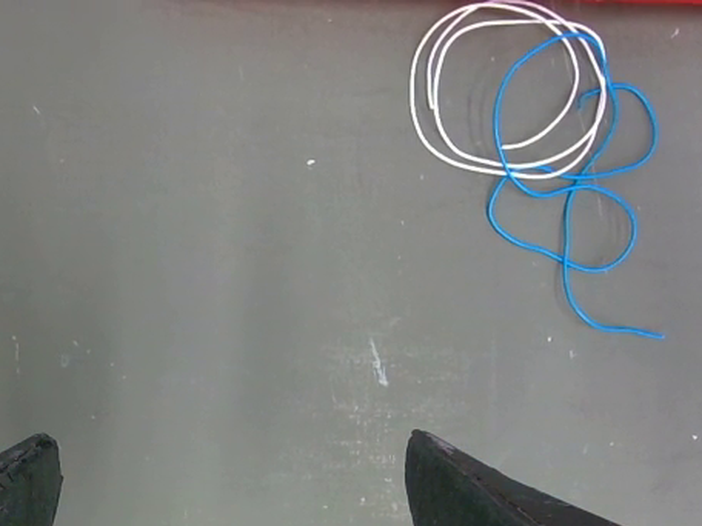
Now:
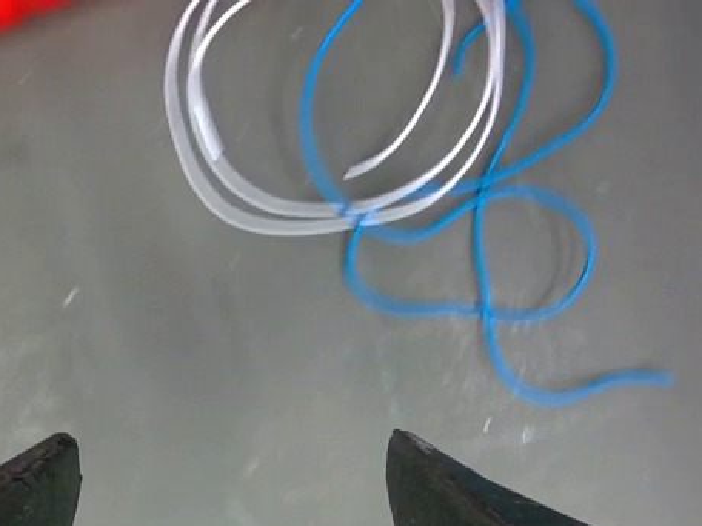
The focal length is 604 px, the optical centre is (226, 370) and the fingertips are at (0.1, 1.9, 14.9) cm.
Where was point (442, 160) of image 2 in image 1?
[557, 155]
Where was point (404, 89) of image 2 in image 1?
[543, 111]
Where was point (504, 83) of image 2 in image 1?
[598, 127]
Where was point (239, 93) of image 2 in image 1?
[456, 78]
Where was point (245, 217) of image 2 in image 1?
[439, 149]
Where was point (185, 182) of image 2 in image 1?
[410, 117]
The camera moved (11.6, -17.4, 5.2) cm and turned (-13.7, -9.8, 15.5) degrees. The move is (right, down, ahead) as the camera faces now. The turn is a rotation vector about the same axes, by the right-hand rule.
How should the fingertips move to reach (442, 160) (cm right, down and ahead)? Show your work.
In image 1: (557, 155)
Lens distortion: small
Without the rotation = (557, 155) rotated by (13.7, 9.8, -15.5) degrees = (658, -194)
Disparity in y = -194 − 160 = -354 px
Pixels from centre = -194 − 370 = -564 px
Depth = (focal length × move down − pixels from centre × move ahead) ÷ disparity = (604 × (-17.4) − (-564) × 5.2) ÷ (-354) = (-10509.6 − (-2932.8)) ÷ (-354) = -7576.8 ÷ (-354) = 21.4 cm
Right of the camera = (x − centre x) × depth ÷ focal length = (442 − 226) × 21.4 ÷ 604 = 7.7 cm
Down from the camera = (y − centre y) × depth ÷ focal length = (160 − 370) × 21.4 ÷ 604 = -7.4 cm
Offset = (right, down, depth) − fingertips = (7.7, -7.4, 21.4) − (0.1, 1.9, 14.9) = (7.6, -9.3, 6.5) cm
Between the fingers? no
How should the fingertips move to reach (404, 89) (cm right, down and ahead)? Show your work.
In image 1: (543, 111)
Lens distortion: small
Without the rotation = (543, 111) rotated by (13.7, 9.8, -15.5) degrees = (631, -251)
Disparity in y = -251 − 89 = -340 px
Pixels from centre = -251 − 370 = -621 px
Depth = (focal length × move down − pixels from centre × move ahead) ÷ disparity = (604 × (-17.4) − (-621) × 5.2) ÷ (-340) = (-10509.6 − (-3229.2)) ÷ (-340) = -7280.4 ÷ (-340) = 21.4 cm
Right of the camera ≈ 6.4 cm
Down from the camera ≈ -10.1 cm
Offset = (right, down, depth) − fingertips = (6.4, -10.1, 21.4) − (0.1, 1.9, 14.9) = (6.3, -12.0, 6.5) cm
Between the fingers? no
